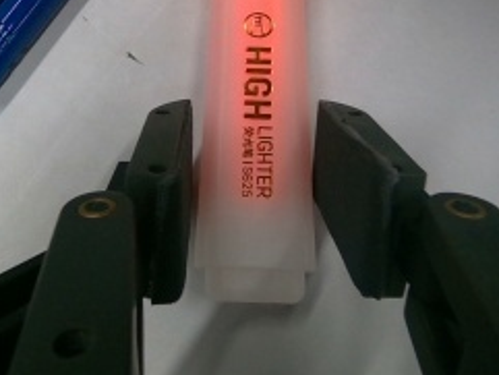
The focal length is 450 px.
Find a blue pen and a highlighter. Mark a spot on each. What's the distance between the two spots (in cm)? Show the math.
Blue pen: pixel (5, 34), depth ~ 11.5 cm
Highlighter: pixel (255, 222), depth ~ 8.9 cm
Gap in the image plane ~ 7.6 cm
Depth gap = 11.5 - 8.9 = 2.6 cm
Distance = sqrt(gap in the image plane**2 + depth gap**2) = sqrt(7.6**2 + 2.6**2) = 8.0 cm
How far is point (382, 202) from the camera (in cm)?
7.4
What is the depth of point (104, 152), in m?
0.113
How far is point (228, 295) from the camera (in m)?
0.097
